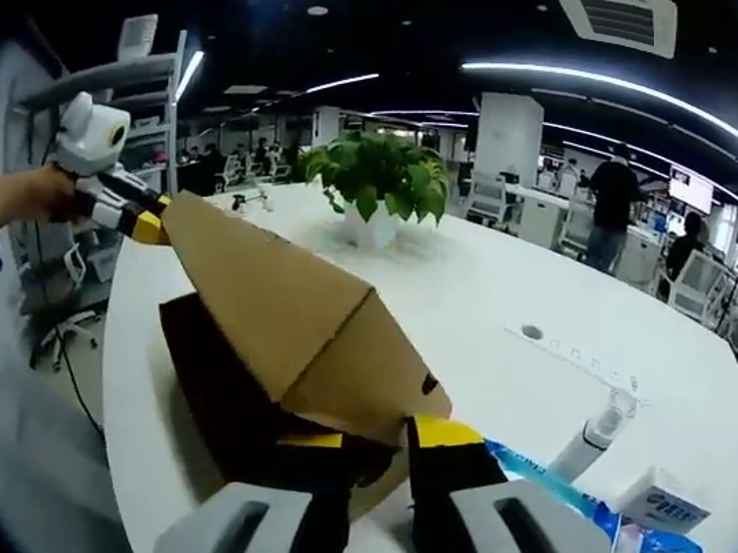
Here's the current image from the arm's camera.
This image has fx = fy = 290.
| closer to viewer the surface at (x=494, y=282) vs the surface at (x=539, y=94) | the surface at (x=494, y=282) |
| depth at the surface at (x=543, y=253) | 82.0 cm |
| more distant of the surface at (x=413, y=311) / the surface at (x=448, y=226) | the surface at (x=448, y=226) |
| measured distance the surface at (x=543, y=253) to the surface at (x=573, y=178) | 465.5 cm |
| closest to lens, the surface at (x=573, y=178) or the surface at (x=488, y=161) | the surface at (x=573, y=178) |
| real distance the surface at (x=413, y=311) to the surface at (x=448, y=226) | 61.7 cm |
